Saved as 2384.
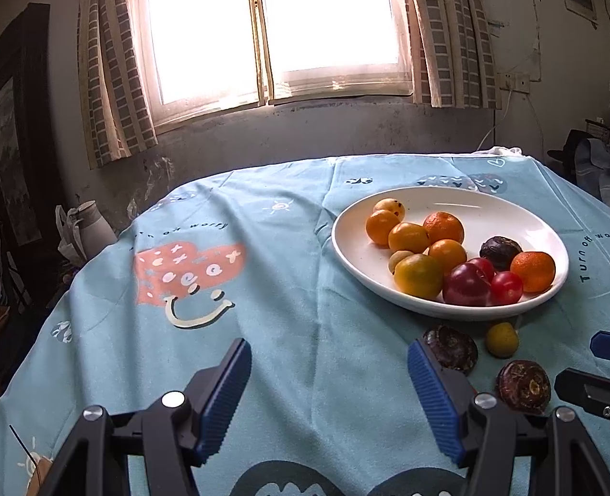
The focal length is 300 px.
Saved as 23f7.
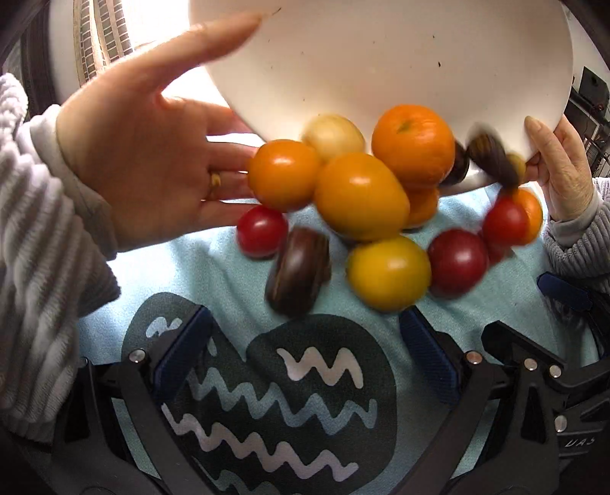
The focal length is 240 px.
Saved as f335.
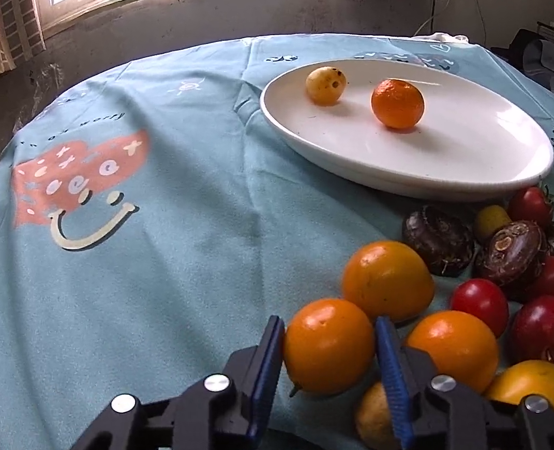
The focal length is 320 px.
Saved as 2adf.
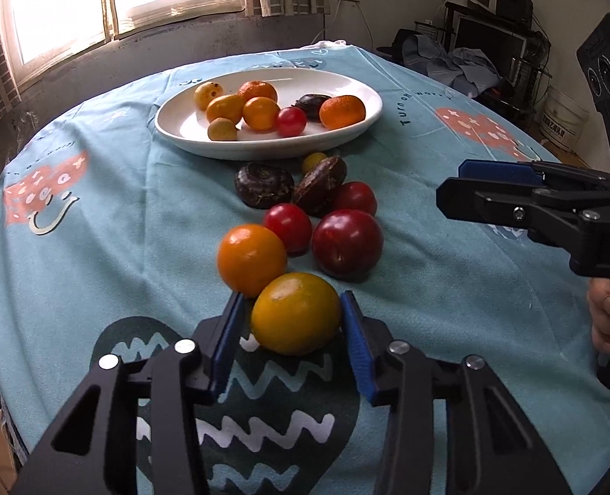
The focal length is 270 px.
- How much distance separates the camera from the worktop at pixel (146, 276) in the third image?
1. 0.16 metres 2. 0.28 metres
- 1
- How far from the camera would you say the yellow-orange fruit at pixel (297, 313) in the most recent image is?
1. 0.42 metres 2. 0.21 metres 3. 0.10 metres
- 3
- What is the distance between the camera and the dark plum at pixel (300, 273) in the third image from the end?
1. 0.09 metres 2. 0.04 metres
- 1
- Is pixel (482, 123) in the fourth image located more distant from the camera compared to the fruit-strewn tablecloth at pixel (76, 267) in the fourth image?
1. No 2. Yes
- 2
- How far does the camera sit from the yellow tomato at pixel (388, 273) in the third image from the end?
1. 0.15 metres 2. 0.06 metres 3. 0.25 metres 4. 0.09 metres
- 4
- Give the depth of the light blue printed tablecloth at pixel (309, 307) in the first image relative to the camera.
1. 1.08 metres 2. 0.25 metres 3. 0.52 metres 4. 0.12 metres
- 2
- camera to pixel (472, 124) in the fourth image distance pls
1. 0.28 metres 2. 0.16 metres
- 1
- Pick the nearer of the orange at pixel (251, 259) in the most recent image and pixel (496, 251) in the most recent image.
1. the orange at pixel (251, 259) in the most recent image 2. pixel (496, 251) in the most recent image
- 1
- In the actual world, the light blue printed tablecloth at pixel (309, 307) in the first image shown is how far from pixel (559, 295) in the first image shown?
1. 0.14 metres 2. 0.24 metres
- 2
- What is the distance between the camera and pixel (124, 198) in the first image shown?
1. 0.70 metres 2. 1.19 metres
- 2
